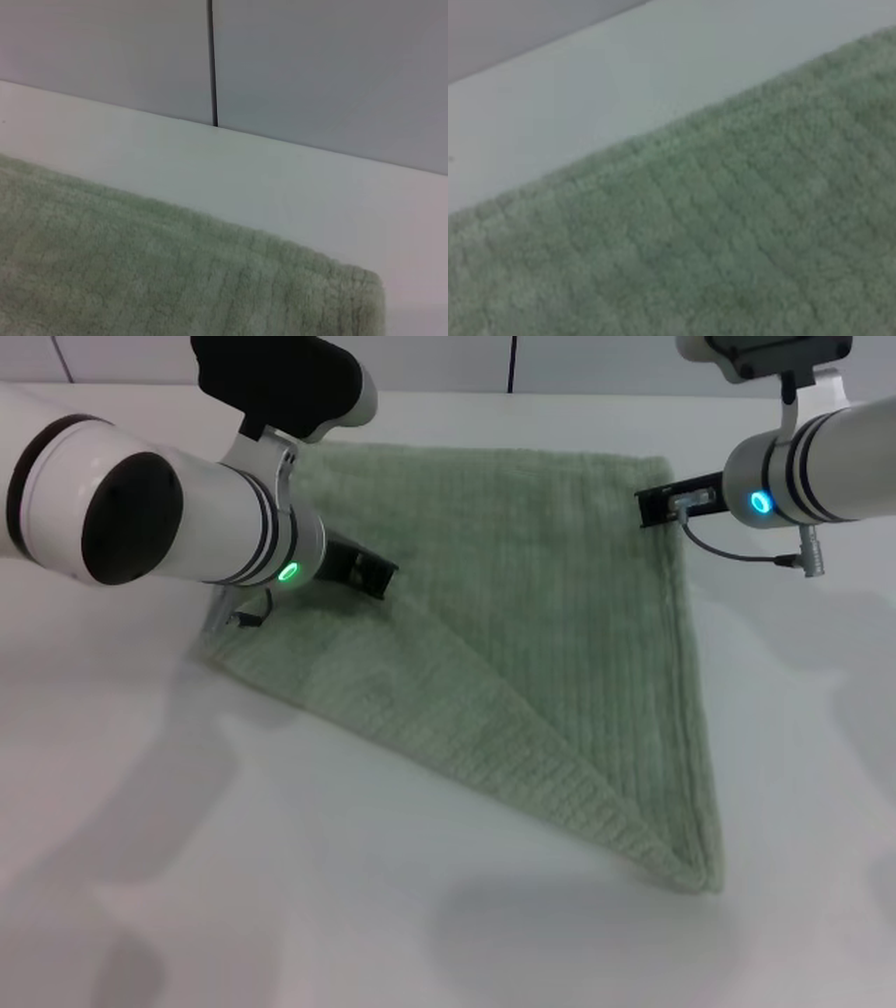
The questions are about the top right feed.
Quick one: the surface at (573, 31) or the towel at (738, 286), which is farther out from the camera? surface at (573, 31)
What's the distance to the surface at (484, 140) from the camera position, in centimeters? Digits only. 27.2
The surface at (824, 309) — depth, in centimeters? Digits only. 21.8
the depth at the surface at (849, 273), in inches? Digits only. 8.9
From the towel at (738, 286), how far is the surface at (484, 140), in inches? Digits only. 4.5
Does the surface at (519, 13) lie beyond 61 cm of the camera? no
